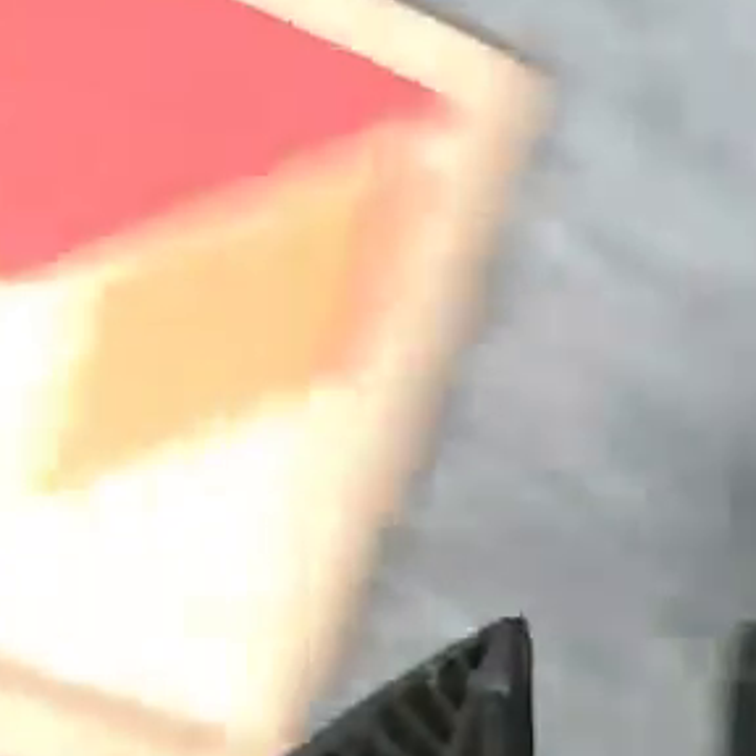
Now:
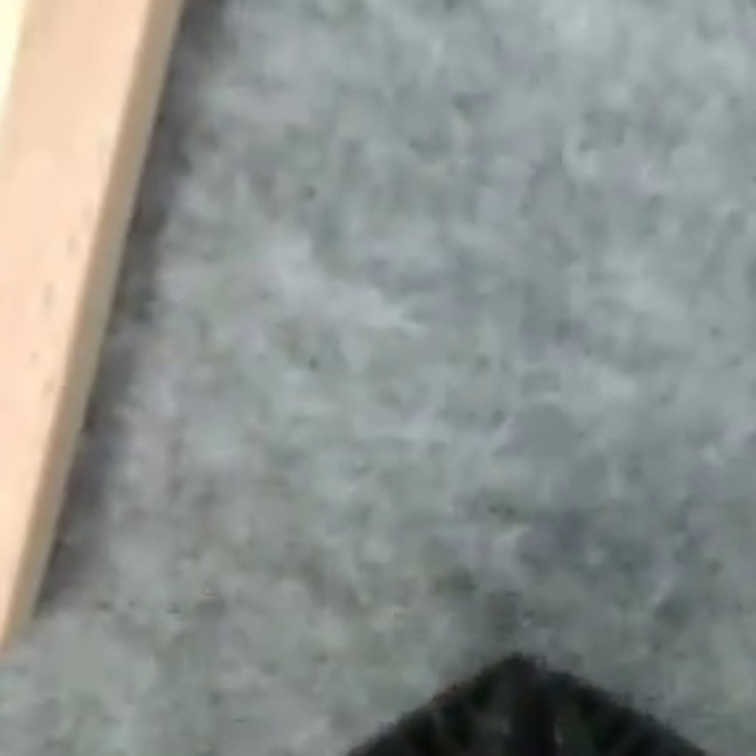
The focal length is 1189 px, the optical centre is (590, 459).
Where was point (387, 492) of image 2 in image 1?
hidden
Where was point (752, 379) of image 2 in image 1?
[715, 693]
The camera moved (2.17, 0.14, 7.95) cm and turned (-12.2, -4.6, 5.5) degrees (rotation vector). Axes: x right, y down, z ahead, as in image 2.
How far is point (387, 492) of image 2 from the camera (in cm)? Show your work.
In image 1: hidden, so can't triangulate
Depth ~ 11.3 cm
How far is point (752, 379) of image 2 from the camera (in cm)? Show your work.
In image 1: (715, 693)
Lens distortion: small
Corrected for the turn = (715, 693) rotated by (12.2, 4.6, -5.5) degrees = (819, 421)
Shift in x = 819 - 752 = 67 px
Pixels from centre = 819 - 590 = 229 px
Depth = (focal length * move right - pixels from centre * move ahead) / shift = (1189 * 2.17 - 229 * 7.95) / 67 = (2580.13 - 1820.55) / 67 = 759.58 / 67 = 11.3 cm
